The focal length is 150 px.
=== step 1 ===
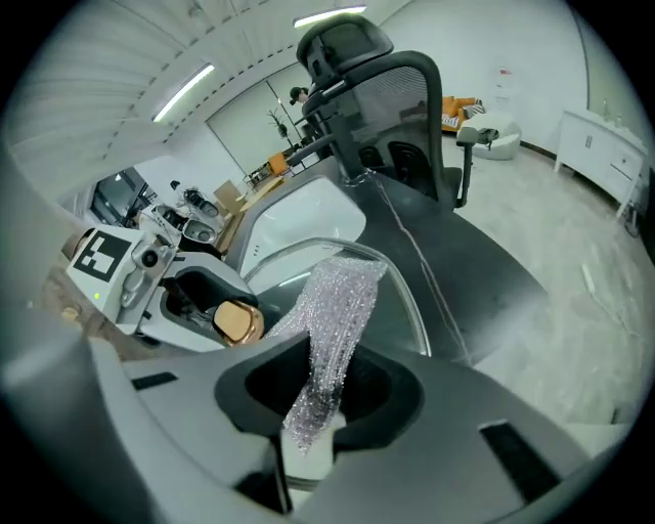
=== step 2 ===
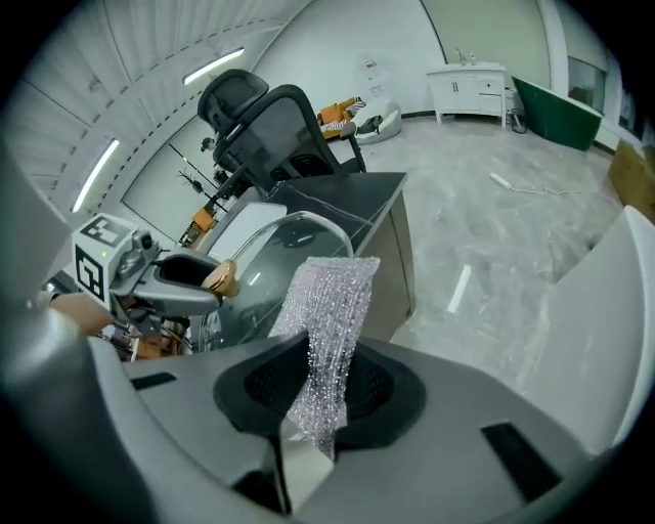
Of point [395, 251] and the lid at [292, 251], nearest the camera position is the lid at [292, 251].
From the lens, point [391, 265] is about 0.290 metres away.
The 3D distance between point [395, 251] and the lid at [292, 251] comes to 0.190 metres.
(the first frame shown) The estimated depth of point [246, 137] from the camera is 2.900 metres.
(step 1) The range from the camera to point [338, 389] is 0.079 metres.
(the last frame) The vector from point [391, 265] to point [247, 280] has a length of 0.268 metres.
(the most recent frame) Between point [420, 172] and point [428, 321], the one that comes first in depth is point [428, 321].
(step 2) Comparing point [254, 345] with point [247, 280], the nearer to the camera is point [254, 345].
